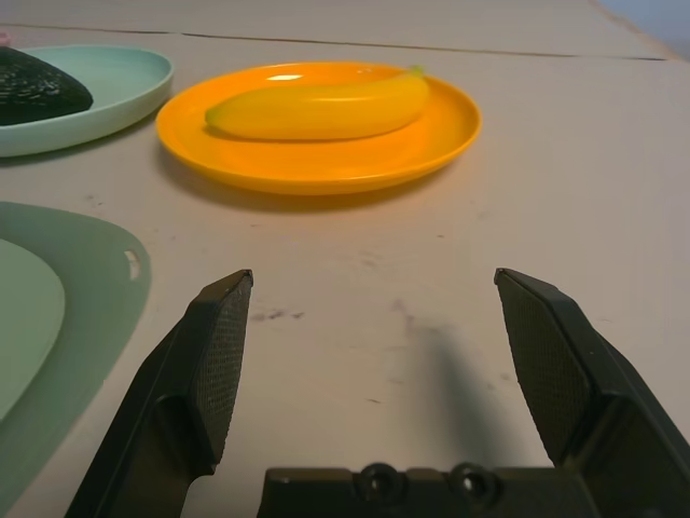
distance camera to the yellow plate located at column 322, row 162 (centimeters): 25
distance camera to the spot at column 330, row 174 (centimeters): 24
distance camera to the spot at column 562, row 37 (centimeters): 48
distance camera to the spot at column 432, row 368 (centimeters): 14
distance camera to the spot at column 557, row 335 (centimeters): 9
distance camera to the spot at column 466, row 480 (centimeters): 6
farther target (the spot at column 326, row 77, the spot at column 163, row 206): spot at column 326, row 77
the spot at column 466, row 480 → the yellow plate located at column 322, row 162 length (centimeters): 21
